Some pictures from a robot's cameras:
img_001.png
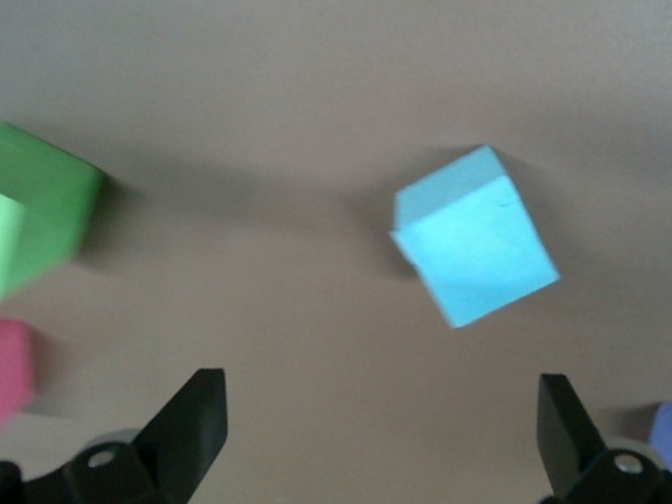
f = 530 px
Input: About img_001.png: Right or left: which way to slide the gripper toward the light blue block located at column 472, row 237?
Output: To bring the tool in line with the light blue block located at column 472, row 237, nudge it right.
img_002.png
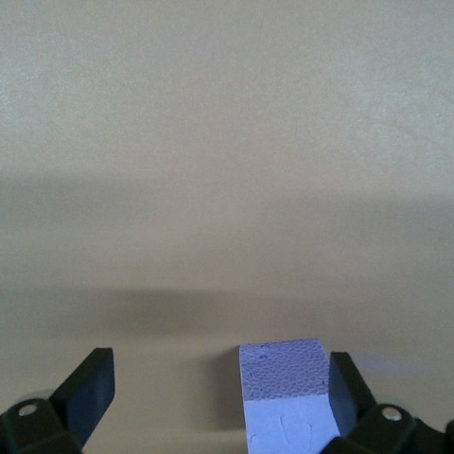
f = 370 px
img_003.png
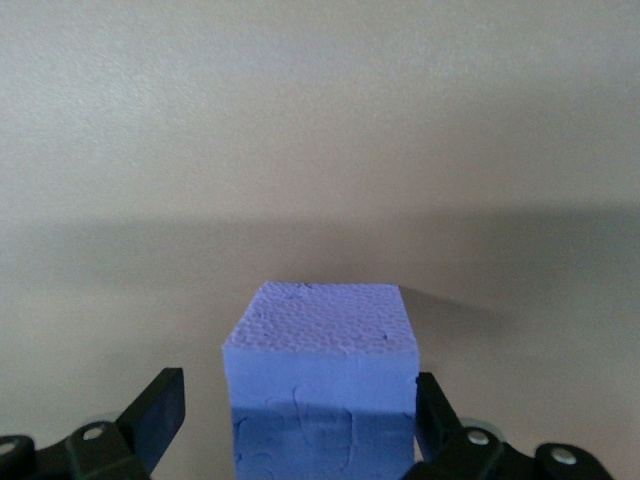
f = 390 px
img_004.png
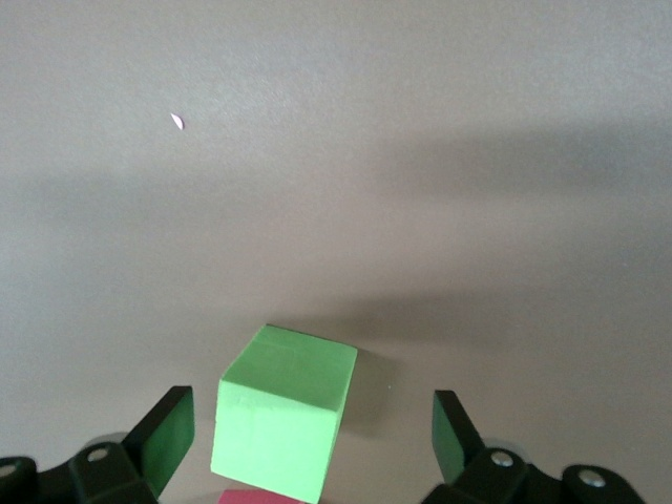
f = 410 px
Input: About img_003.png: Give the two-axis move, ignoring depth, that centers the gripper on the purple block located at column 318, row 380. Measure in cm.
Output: The sideways and vertical offset from the gripper's axis to the purple block located at column 318, row 380 is 0.9 cm right and 2.6 cm up.
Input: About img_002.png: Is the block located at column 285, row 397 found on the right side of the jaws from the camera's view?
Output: Yes
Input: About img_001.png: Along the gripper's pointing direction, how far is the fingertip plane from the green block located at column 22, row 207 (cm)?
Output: The forward offset of the green block located at column 22, row 207 from the gripper's fingertips along the approach axis is 8.9 cm.
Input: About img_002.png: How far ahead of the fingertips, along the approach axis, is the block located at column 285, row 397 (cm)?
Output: Along where the gripper points, the separation between its tips and the block located at column 285, row 397 is 4.2 cm.
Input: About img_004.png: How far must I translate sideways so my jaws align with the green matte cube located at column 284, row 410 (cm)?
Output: The horizontal offset in the image from the tool tip to the green matte cube located at column 284, row 410 is 1.6 cm left.
